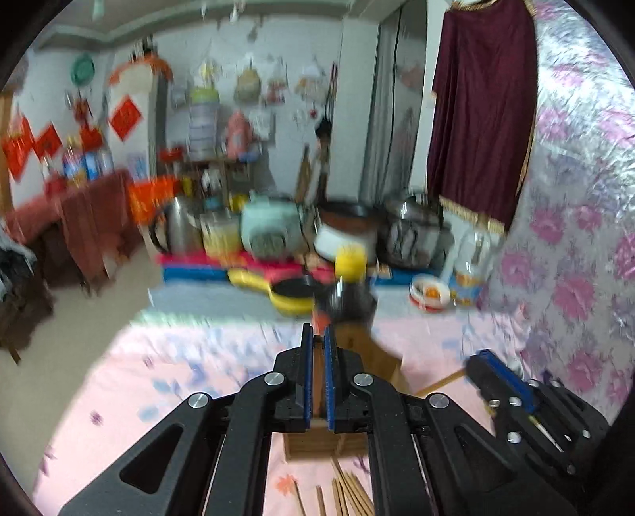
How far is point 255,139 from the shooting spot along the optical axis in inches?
73.50

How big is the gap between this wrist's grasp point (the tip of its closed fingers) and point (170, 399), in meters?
0.359

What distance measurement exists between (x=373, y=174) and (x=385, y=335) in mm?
1840

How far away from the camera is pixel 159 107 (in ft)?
4.890

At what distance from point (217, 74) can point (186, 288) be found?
207.9 cm

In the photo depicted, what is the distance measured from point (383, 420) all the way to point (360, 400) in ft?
0.051

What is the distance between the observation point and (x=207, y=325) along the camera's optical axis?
49.8cm

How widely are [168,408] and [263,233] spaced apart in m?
0.583

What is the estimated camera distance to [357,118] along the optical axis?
5.838 feet

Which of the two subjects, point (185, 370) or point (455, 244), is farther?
point (455, 244)

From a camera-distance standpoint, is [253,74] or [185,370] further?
[253,74]

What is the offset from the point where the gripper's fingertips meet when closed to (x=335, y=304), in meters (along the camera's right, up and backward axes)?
(0.018, -0.002, -0.128)

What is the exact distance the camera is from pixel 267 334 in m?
0.495

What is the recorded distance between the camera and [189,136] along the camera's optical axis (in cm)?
154.8

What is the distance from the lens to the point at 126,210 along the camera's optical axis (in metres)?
1.415

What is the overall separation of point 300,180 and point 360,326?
6.949 ft

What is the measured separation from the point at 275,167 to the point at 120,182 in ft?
4.589

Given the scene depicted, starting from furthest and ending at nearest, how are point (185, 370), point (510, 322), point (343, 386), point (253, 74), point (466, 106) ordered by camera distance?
point (253, 74) > point (466, 106) > point (510, 322) > point (185, 370) > point (343, 386)

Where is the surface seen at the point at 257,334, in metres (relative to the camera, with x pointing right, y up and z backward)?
(-0.129, -0.136, -0.492)

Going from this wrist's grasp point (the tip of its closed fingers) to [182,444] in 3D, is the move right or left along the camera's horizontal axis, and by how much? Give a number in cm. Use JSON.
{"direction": "left", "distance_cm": 3.6}

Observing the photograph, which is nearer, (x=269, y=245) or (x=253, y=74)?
(x=269, y=245)

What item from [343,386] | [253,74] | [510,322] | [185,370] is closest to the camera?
[343,386]

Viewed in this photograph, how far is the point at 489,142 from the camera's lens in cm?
57.0

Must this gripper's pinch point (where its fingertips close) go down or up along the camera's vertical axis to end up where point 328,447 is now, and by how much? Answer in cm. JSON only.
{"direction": "down", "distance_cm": 18.6}

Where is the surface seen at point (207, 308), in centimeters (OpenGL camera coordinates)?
(-29.2, -9.9, -59.0)

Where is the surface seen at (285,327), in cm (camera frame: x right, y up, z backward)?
(-7.3, -12.5, -51.9)

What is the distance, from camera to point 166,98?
1.529 meters
